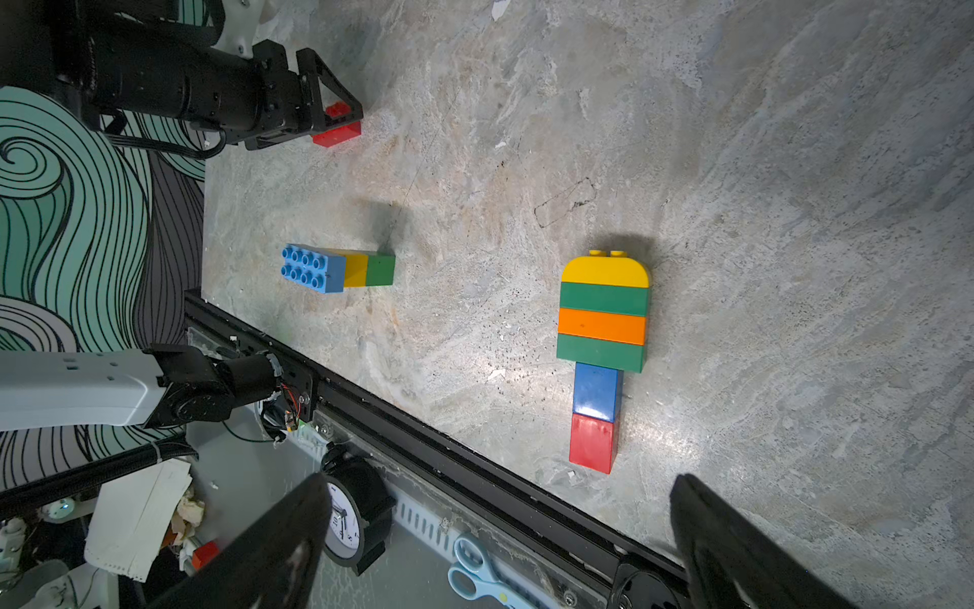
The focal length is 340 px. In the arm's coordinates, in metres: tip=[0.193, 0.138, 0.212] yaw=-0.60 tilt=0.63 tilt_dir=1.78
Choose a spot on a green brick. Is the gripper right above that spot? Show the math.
Green brick: at (606, 353)
Where the gripper would land: (612, 365)
Gap right in the image ≈ -0.004 m
Gap up in the image ≈ 0.008 m
Image right, in the arm's axes = (cos(yaw), sin(yaw)) = (cos(-0.60), sin(-0.60)) = (0.825, -0.565)
Image up, in the arm's axes = (-sin(yaw), cos(yaw)) = (0.565, 0.825)
Move = gap right × image right + gap up × image up = -0.004 × (0.825, -0.565) + 0.008 × (0.565, 0.825) = (0.001, 0.009) m
Goal = tip + move = (0.193, 0.138) + (0.001, 0.009) = (0.194, 0.147) m
Distance to move = √(0.001² + 0.009²) = 0.009 m
Lined up (within 0.02 m)? 0.009 < 0.02, so yes
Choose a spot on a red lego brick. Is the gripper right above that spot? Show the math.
Red lego brick: at (593, 434)
Where the gripper would land: (612, 365)
Gap right in the image ≈ -0.013 m
Gap up in the image ≈ -0.051 m
Image right, in the arm's axes = (cos(yaw), sin(yaw)) = (cos(-0.60), sin(-0.60)) = (0.825, -0.565)
Image up, in the arm's axes = (-sin(yaw), cos(yaw)) = (0.565, 0.825)
Move = gap right × image right + gap up × image up = -0.013 × (0.825, -0.565) + (-0.051) × (0.565, 0.825) = (-0.040, -0.035) m
Goal = tip + move = (0.193, 0.138) + (-0.040, -0.035) = (0.153, 0.103) m
Distance to move = √((-0.040)² + (-0.035)²) = 0.053 m
Lined up (within 0.02 m)? 0.053 ≥ 0.02, so no
